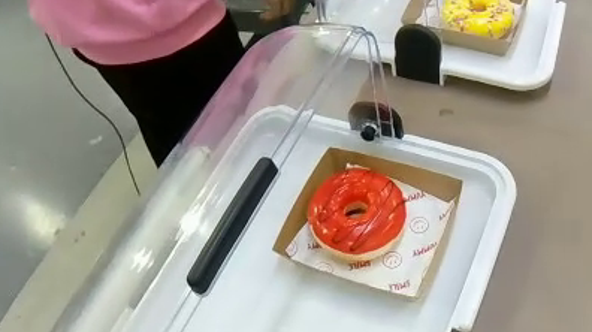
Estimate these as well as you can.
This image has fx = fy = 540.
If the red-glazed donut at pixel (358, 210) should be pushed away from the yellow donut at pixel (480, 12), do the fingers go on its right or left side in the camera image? right
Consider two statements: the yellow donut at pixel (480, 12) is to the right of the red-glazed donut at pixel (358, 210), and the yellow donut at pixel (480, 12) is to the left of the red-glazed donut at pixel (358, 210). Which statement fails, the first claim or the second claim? the second claim
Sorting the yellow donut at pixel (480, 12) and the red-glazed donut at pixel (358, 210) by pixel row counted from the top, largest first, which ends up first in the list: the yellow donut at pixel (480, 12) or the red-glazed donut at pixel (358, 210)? the red-glazed donut
